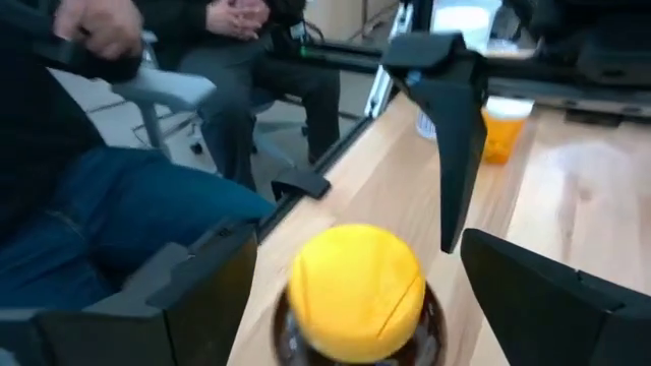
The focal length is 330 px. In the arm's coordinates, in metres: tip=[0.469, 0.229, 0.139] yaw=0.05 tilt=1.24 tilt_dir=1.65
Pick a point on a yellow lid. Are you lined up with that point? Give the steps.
Yellow lid: pixel (356, 288)
Spot straight below the gripper: (359, 256)
Gap right in the image ≈ -0.002 m
Gap up in the image ≈ -0.012 m
Image right, in the arm's axes = (cos(yaw), sin(yaw)) = (cos(0.05), sin(0.05)) = (0.999, 0.050)
Image up, in the arm's axes = (-sin(yaw), cos(yaw)) = (-0.050, 0.999)
Move = gap right * image right + gap up * image up = -0.002 * (0.999, 0.050) + (-0.012) * (-0.050, 0.999) = (-0.001, -0.012) m
Goal = tip + move = (0.469, 0.229) + (-0.001, -0.012) = (0.468, 0.217) m
Distance to move = sqrt((-0.001)^2 + (-0.012)^2) = 0.012 m
Lined up (within 0.02 m)? 0.012 < 0.02, so yes
